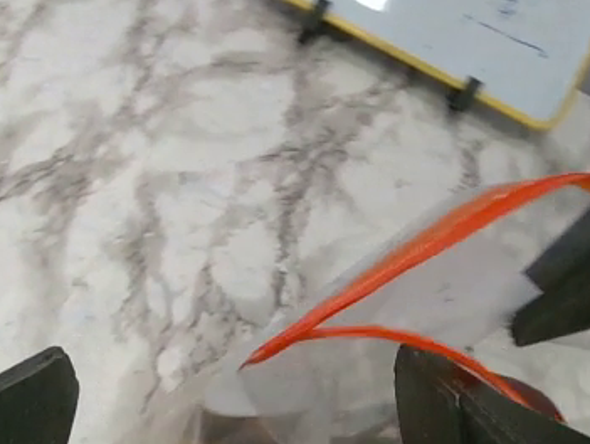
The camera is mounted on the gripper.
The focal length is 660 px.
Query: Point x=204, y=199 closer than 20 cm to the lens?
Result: No
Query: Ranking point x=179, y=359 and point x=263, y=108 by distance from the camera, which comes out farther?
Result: Point x=263, y=108
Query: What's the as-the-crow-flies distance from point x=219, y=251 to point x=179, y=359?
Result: 8.5 cm
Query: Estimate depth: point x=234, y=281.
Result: 42.6 cm
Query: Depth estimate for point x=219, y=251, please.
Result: 43.7 cm
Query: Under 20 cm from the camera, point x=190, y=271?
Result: No
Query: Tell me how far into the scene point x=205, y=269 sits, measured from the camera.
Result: 42.5 cm
